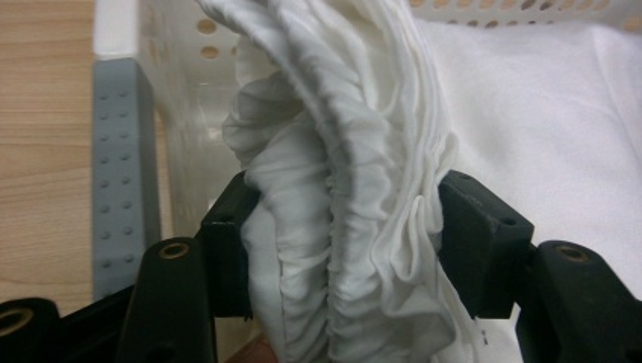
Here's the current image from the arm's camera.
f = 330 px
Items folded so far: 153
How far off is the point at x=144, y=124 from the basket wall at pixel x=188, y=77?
~98 mm
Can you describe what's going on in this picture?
Black gripper jaws are holding a bunched-up piece of white gathered fabric over a white plastic basket with more white cloth in it.
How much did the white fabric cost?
I can't tell the price of the fabric from the photo.
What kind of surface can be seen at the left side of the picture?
A light wood-grain surface
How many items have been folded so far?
So far, 153 items have been folded.
